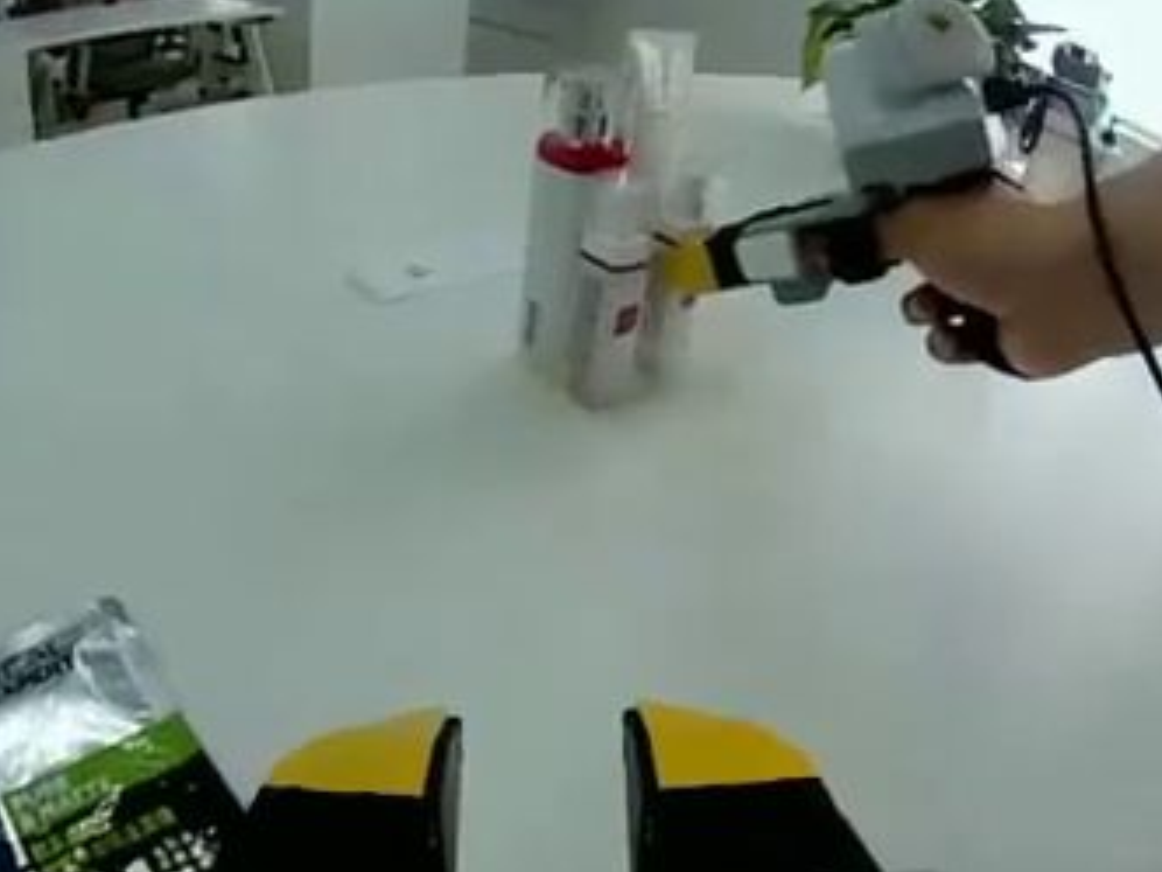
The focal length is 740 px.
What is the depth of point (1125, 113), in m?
1.61
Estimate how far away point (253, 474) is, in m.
0.32
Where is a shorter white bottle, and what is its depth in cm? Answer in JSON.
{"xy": [617, 243], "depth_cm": 34.0}
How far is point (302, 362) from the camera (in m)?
0.39
